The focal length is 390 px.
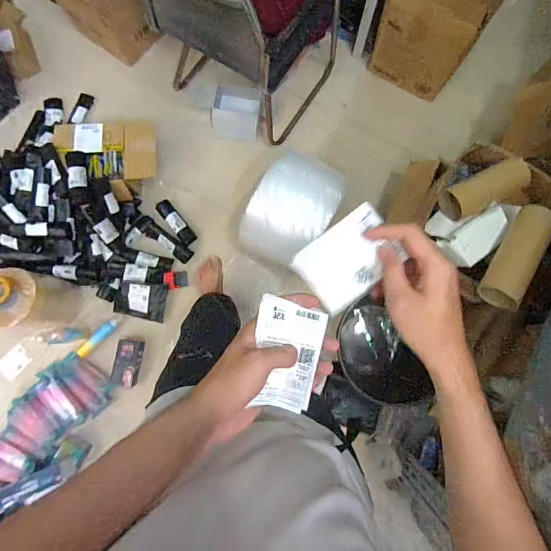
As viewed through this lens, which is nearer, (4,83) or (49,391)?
(49,391)

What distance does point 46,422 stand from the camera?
1.454 m

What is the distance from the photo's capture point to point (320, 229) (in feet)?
3.920

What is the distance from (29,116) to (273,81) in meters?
1.120

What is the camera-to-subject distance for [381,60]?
1512 millimetres

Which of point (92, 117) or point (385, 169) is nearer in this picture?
point (92, 117)

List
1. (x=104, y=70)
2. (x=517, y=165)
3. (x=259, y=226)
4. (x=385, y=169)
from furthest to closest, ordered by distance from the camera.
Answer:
1. (x=385, y=169)
2. (x=104, y=70)
3. (x=259, y=226)
4. (x=517, y=165)

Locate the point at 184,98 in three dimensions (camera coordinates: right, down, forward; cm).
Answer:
(-38.1, -75.4, 160.0)

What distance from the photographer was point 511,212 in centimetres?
95.3

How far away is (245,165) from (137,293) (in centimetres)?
65.9

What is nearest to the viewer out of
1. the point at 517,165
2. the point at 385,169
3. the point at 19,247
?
the point at 517,165

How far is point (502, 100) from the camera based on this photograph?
1600 mm

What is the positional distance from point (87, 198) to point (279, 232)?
742 mm

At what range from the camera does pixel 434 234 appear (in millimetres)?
984

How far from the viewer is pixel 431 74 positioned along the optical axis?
1.492 meters

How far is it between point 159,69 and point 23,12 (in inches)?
27.76

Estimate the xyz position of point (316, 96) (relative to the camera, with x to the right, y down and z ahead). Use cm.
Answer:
(18.7, -80.7, 166.0)

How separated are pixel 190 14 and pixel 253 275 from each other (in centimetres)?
99.0

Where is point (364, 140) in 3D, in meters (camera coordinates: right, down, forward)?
(0.427, -0.650, 1.777)

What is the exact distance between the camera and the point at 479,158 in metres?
1.088

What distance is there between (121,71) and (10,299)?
3.276ft

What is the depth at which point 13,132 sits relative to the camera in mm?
1614
